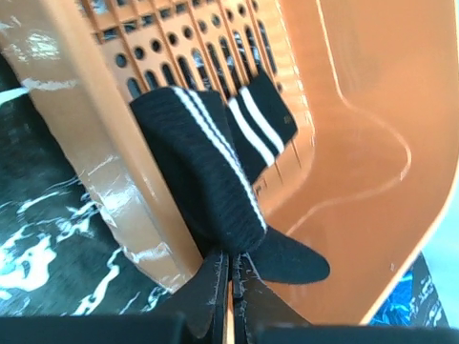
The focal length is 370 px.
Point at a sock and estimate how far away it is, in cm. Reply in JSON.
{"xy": [260, 121], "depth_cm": 34.0}
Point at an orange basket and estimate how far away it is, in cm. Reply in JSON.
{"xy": [359, 54], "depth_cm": 32.5}
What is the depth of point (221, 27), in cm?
30.4
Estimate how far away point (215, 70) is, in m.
0.304
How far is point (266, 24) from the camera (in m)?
0.334
